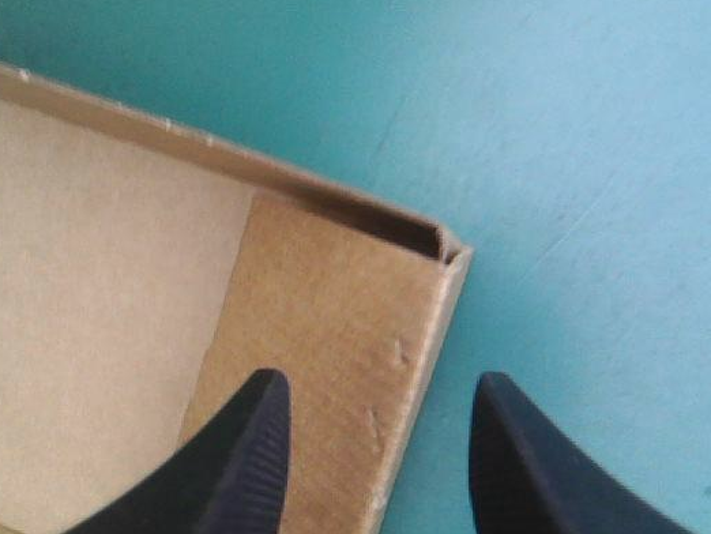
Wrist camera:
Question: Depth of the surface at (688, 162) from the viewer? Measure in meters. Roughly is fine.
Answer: 0.25 meters

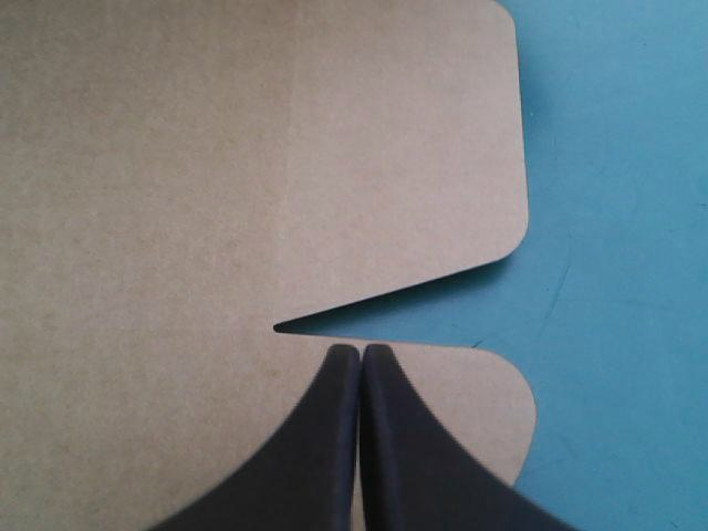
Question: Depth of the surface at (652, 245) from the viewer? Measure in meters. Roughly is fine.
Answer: 0.22 meters

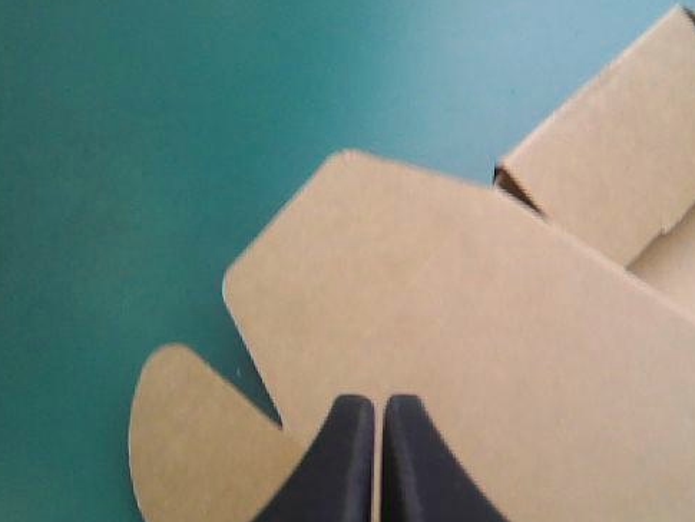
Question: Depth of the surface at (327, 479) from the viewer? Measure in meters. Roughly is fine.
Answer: 0.09 meters

